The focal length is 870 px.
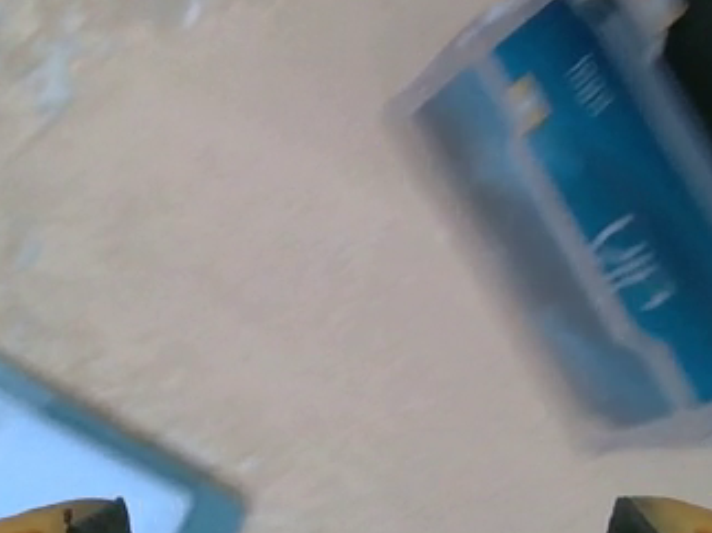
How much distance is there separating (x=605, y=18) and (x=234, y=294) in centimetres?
11.4

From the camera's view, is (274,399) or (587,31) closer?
(587,31)

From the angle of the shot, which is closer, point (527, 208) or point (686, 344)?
point (686, 344)

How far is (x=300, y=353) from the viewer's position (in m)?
0.23

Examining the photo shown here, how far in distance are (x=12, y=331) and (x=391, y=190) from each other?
106mm

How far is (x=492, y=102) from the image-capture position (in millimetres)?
202

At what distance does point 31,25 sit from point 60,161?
0.04 meters

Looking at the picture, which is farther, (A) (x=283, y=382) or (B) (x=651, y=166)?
(A) (x=283, y=382)

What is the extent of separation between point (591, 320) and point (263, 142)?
9.6 centimetres

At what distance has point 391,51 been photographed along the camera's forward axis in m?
0.23

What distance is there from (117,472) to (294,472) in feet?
0.15

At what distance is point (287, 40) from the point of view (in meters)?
0.23

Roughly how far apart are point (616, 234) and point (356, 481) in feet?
0.30

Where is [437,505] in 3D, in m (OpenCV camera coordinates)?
(0.021, 0.061, 0.226)

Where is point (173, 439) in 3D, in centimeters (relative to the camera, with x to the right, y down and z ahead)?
(-4.7, 4.5, 22.8)

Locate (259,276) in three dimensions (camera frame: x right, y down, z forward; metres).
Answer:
(-0.025, 0.002, 0.229)

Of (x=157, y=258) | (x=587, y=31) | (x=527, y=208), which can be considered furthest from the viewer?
(x=157, y=258)

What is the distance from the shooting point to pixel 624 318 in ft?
0.64

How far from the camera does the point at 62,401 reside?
0.743 ft

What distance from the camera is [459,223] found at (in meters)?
0.23

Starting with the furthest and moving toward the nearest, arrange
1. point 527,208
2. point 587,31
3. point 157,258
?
point 157,258
point 527,208
point 587,31

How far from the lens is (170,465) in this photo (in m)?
0.23

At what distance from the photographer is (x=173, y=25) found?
231mm
